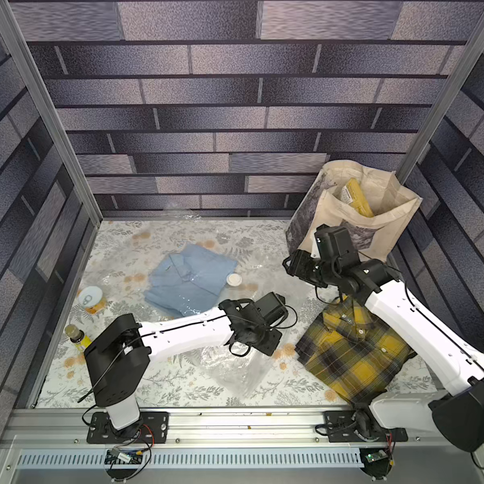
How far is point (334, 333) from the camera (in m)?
0.861
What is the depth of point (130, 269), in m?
1.082
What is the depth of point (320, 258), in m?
0.629
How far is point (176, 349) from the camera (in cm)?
50.1
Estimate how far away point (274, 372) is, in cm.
84.7
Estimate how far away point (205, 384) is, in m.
0.829
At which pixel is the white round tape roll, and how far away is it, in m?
(90, 297), 0.934 m
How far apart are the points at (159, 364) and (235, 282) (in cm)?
34.8
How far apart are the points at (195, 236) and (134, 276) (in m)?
0.284
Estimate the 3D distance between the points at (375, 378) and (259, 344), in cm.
34.5
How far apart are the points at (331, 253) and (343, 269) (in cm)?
4.0
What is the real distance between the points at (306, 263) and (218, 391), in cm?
43.9
